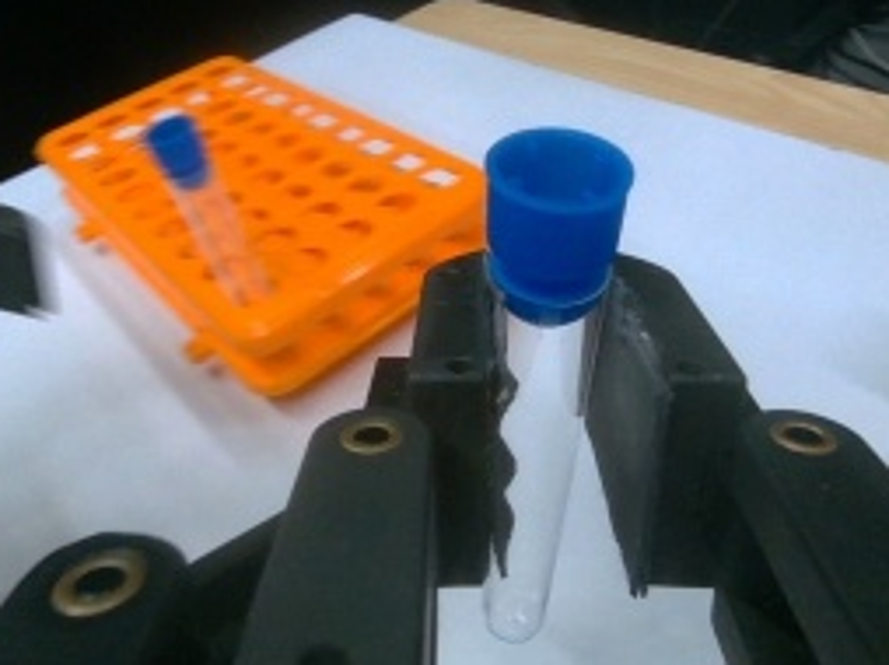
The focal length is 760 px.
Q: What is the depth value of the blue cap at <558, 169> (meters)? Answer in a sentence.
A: Looking through the camera, the blue cap at <558, 169> is about 0.078 meters away.
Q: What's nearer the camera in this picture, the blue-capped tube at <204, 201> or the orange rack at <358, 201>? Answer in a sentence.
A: When the blue-capped tube at <204, 201> and the orange rack at <358, 201> are compared by distance to the camera, the closer is the blue-capped tube.
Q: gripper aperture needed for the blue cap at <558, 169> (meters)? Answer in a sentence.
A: A gripper closing on the blue cap at <558, 169> needs an opening of about 0.013 meters.
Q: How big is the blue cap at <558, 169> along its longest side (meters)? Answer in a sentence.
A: Physically, the blue cap at <558, 169> is about 0.020 meters in length.
